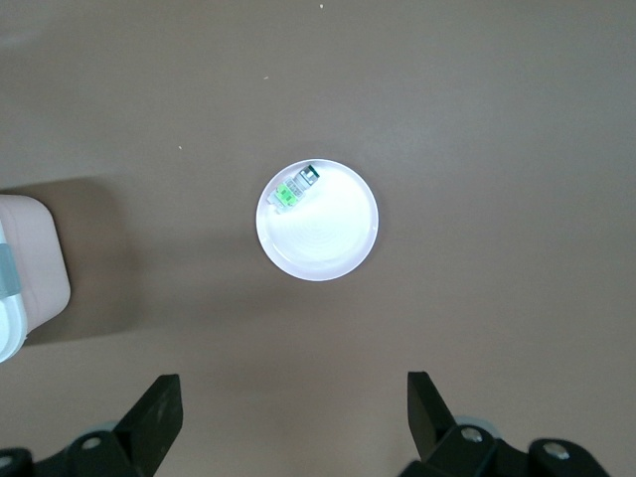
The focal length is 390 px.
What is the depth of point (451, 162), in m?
0.58
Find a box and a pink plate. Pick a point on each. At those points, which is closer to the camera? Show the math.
Box: pixel (25, 269), depth ≈ 50.9 cm
Pink plate: pixel (329, 244), depth ≈ 60.0 cm
Compare the depths: 50.9 < 60.0
Answer: box
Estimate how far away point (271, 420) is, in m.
0.65
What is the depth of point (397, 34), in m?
0.55
